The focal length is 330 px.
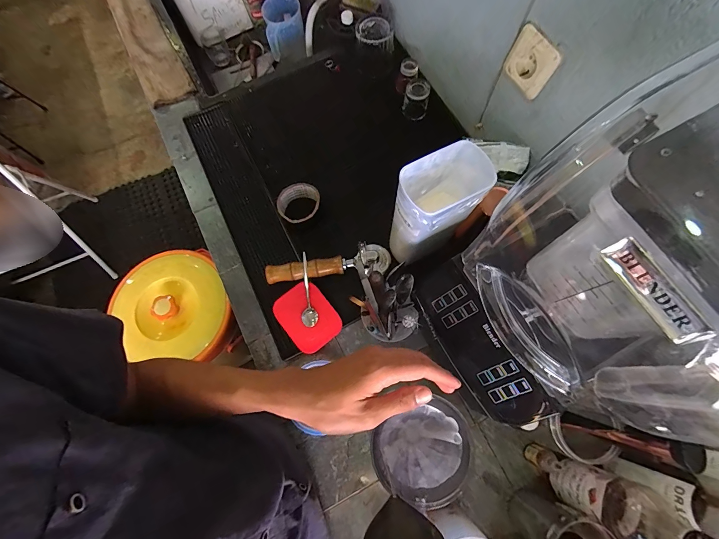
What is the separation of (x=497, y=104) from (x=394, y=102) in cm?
41.0

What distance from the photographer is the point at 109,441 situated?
262 millimetres

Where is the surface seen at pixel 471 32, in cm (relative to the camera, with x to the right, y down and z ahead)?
(19.8, -41.9, 57.6)

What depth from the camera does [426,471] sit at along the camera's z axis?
39.0cm

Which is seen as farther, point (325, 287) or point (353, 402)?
point (325, 287)

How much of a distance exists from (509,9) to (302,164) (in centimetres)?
65.7

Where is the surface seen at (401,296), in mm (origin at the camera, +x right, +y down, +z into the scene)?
(62, 41, 485)

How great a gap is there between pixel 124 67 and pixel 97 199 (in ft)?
3.000

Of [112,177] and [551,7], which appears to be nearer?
[551,7]

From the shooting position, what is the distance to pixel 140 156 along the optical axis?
70.09 inches

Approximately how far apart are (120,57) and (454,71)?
2178mm

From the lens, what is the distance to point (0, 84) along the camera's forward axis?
1656mm

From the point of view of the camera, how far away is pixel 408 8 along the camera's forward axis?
0.726m

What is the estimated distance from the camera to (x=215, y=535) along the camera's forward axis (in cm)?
28.8

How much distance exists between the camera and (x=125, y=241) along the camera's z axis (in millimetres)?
1721

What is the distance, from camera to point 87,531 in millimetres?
218

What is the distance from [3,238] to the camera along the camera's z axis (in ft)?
4.170

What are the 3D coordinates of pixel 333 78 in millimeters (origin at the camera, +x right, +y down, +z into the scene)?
(-64, -476, 814)

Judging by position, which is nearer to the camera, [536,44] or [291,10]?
[536,44]

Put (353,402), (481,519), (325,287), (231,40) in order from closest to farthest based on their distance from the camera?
(353,402) → (481,519) → (325,287) → (231,40)

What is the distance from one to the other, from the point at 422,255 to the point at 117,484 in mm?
527

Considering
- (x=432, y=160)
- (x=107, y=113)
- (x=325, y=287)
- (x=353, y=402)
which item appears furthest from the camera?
(x=107, y=113)

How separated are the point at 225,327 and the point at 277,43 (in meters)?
0.826
